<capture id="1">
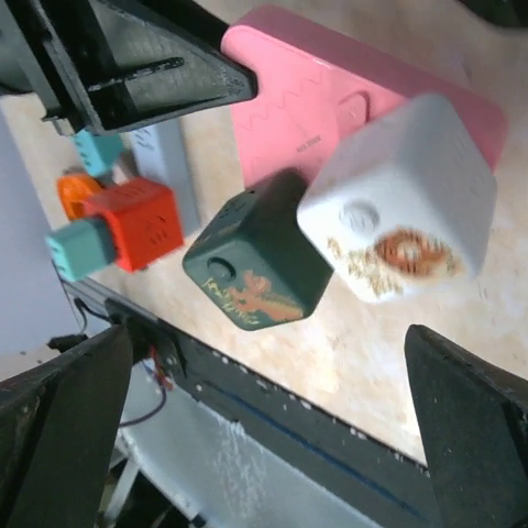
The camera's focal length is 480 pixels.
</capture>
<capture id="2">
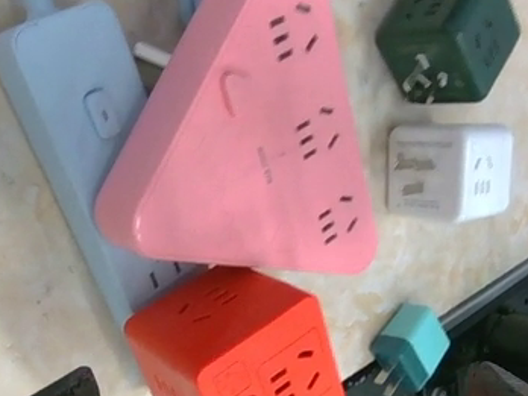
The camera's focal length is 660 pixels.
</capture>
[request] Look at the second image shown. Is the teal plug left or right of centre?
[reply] right
